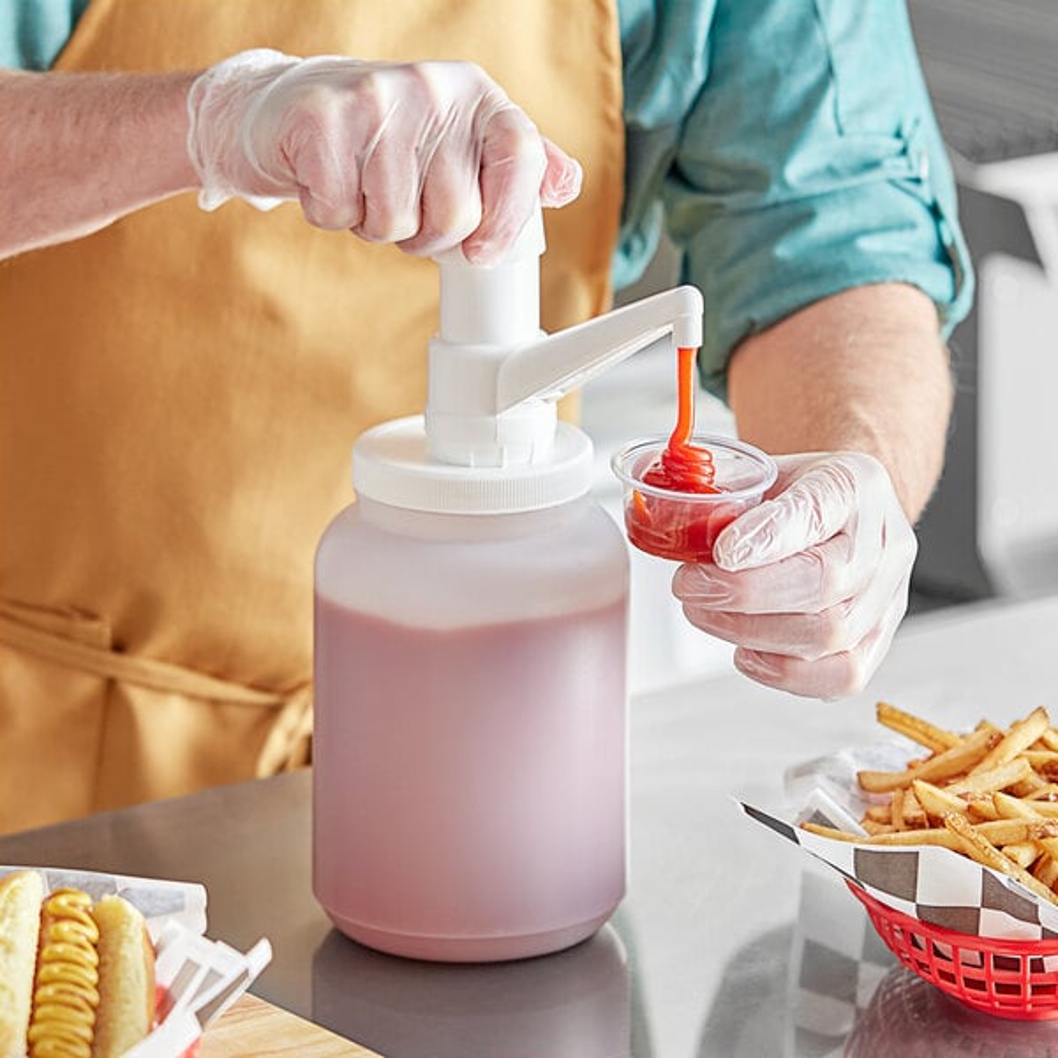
1. longest dimension the condiment pump at 478,639
Roughly 1.2 ft.
2. What distance separates the latex glove at 378,149 from the camera?
I'd say 5.1 ft.
3. Test: the condiment pump at 478,639 width greater than 0.3 ft?
yes
4. Is the width of the latex glove at 378,149 above 0.1 ft?
yes
5. i wonder if the plastic portion cup at 690,508 is wider than 0.4 ft
no
6. From this vantage point, how far off is the condiment pump at 478,639?
About 5.1 ft from the camera.
